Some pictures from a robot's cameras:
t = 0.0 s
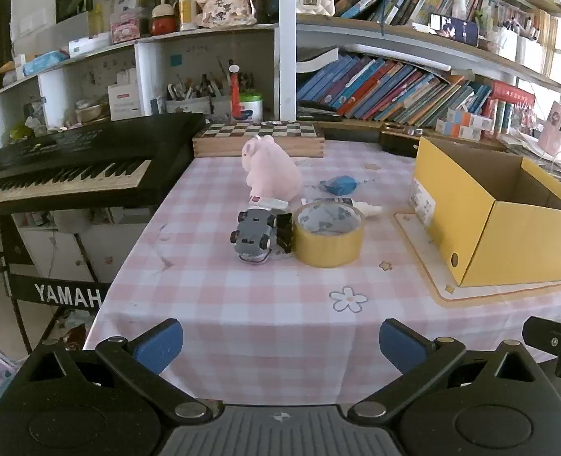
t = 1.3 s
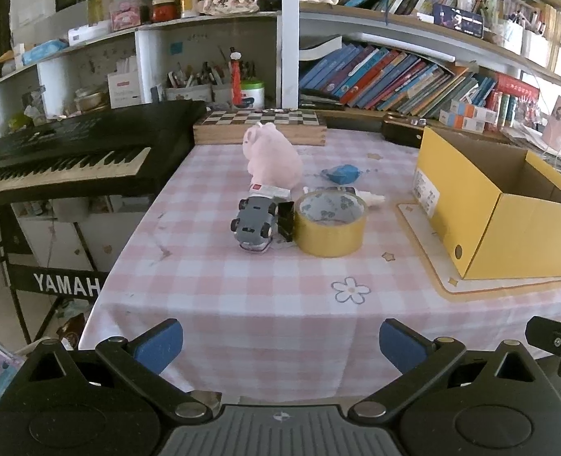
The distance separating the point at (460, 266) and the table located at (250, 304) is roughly 249 millimetres.
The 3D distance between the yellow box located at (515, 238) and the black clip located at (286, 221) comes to 275 millimetres.
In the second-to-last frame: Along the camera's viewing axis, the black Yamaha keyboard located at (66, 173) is 594 millimetres out.
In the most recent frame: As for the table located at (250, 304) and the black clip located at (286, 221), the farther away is the black clip.
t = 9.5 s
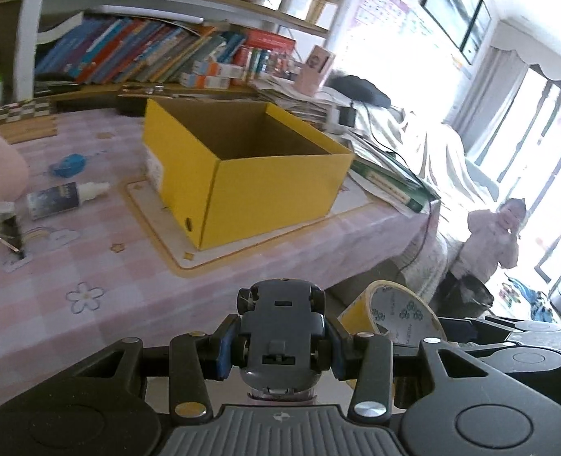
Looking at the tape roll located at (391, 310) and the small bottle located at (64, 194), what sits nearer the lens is the tape roll.
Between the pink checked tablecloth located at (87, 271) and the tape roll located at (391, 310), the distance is 296 millimetres.
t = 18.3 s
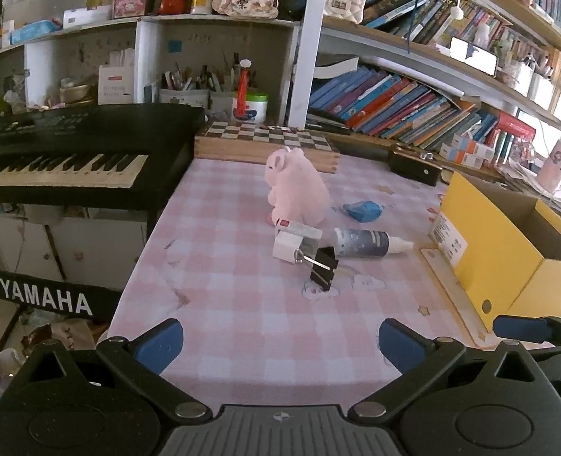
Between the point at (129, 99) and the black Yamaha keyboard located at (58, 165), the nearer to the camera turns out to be the black Yamaha keyboard located at (58, 165).
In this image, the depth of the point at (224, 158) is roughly 585 millimetres.
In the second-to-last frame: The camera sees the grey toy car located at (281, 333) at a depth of 126 millimetres.
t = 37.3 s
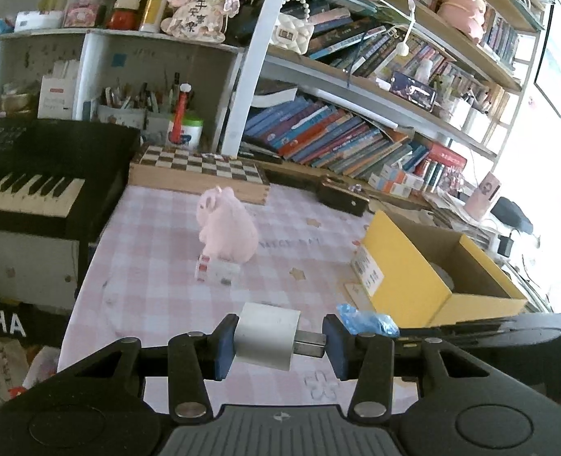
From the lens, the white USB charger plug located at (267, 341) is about 122 millimetres away.
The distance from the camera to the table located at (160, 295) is 337 millimetres.
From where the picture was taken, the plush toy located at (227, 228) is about 396 millimetres away.
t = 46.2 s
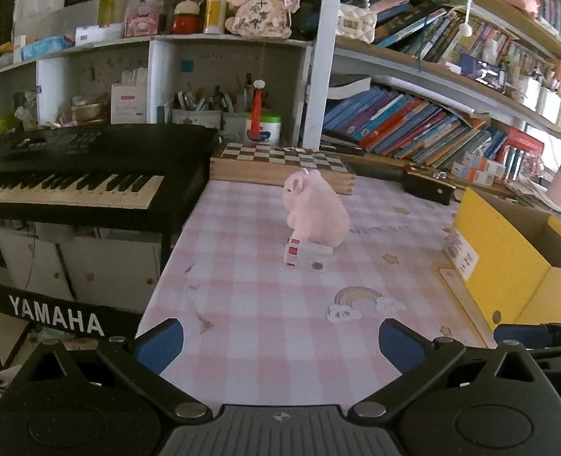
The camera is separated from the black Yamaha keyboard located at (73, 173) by 521 millimetres.
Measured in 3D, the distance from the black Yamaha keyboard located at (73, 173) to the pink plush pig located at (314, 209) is 498 millimetres.
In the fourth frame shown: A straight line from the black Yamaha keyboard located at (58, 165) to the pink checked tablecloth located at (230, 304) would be 465 millimetres long.
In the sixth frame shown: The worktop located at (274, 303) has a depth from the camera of 315 millimetres.
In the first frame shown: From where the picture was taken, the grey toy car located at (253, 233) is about 340 millimetres away.
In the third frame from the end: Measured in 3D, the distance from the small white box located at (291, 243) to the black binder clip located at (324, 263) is 50 millimetres.
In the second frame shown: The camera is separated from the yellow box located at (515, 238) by 272 millimetres.
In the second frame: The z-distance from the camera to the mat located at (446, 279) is 314 millimetres.
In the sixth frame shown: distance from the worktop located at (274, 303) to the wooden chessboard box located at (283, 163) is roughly 344 millimetres
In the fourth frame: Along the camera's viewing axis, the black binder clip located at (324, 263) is 314 millimetres out.
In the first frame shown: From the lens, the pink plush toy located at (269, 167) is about 437 millimetres away.
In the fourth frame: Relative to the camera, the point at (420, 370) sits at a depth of 71 millimetres.
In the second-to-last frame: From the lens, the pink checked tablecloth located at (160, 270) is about 375 millimetres away.
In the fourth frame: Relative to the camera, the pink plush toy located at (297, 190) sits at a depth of 384 millimetres.
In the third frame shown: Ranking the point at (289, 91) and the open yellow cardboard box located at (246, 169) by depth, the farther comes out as the point at (289, 91).
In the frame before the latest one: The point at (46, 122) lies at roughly 551 millimetres from the camera.
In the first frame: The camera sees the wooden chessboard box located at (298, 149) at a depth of 645 millimetres.
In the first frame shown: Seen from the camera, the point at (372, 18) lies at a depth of 663 millimetres.
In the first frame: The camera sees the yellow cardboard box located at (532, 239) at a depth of 277 millimetres.
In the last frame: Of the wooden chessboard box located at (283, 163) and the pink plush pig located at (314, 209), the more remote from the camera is the wooden chessboard box.
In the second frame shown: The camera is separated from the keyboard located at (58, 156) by 593 millimetres.
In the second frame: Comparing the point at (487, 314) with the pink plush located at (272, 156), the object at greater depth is the pink plush located at (272, 156).
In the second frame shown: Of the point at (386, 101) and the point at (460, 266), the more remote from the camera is the point at (386, 101).
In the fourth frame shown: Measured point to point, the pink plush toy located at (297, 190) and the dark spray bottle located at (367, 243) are 110 millimetres apart.
